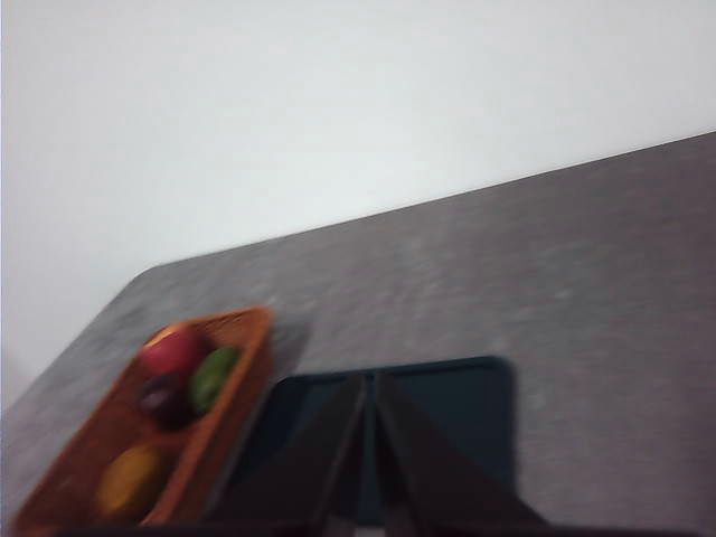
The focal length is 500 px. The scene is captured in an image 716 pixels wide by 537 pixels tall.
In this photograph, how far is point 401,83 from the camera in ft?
2.32

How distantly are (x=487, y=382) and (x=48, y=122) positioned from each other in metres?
0.87

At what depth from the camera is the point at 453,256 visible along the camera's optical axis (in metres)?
0.65

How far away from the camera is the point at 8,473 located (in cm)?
64.7

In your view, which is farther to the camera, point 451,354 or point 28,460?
point 28,460

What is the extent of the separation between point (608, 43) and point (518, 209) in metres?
0.22

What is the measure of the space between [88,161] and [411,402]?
0.98 m

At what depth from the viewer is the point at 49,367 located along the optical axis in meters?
0.85

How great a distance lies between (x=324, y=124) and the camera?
76.9 cm

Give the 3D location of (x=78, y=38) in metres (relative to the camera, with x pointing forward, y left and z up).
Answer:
(0.786, 0.448, 0.356)

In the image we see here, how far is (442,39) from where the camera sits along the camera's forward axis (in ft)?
2.17

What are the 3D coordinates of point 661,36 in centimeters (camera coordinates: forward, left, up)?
(59.8, -34.9, 27.4)

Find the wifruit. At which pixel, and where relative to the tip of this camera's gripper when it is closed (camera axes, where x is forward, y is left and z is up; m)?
[132, 480], offset (0.342, 0.216, -0.166)

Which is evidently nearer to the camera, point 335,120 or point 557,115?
point 557,115

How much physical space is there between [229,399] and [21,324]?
1.03 meters

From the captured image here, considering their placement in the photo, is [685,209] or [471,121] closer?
[685,209]

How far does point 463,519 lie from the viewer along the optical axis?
2.65 inches

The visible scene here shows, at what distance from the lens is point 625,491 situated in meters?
0.34
